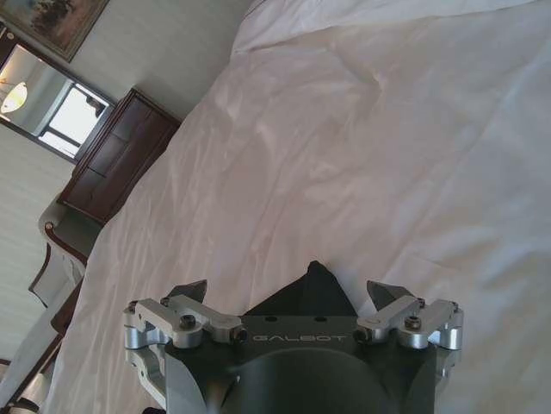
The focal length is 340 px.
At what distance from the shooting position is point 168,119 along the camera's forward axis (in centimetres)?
278.2

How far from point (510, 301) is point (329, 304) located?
0.147 m

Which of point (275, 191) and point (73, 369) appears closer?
point (275, 191)

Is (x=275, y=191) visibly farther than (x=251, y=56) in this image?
No

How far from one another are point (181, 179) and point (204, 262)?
0.451 m

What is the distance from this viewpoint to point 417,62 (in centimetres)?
40.1

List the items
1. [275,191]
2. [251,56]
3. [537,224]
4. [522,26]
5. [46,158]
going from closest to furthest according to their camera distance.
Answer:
[537,224] → [522,26] → [275,191] → [251,56] → [46,158]

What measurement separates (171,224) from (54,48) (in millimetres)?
2809

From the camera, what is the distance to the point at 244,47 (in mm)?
1201

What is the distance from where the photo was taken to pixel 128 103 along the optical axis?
2.644 metres

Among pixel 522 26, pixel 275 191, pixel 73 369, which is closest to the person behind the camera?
pixel 522 26

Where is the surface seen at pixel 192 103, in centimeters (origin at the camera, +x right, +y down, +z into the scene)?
(-75.5, -101.7, 321.3)

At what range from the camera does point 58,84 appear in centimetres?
282.0

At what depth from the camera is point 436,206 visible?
0.949 ft

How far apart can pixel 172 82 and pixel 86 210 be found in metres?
1.371

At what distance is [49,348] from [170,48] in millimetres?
2839

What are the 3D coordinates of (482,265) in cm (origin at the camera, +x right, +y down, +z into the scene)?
(15.1, 4.0, 24.0)

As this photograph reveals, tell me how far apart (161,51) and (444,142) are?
3191mm

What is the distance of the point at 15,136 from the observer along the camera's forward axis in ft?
9.355

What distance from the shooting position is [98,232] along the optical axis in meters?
3.062

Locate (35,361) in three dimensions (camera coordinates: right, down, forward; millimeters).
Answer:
(-2052, 1324, 2909)

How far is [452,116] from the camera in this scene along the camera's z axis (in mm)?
319

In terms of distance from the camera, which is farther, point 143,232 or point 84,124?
point 84,124
